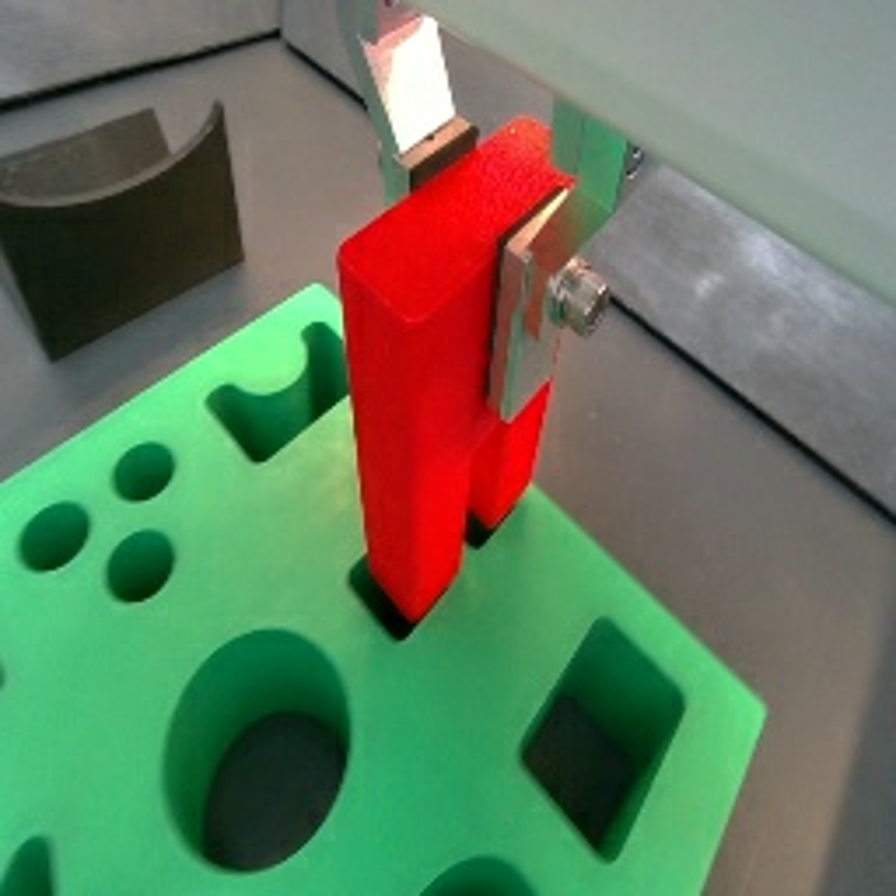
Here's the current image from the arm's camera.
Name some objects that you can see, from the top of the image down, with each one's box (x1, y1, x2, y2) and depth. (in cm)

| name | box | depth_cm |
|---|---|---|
| black curved block | [0, 105, 242, 357] | 28.1 |
| green shape sorting board | [0, 287, 763, 896] | 18.2 |

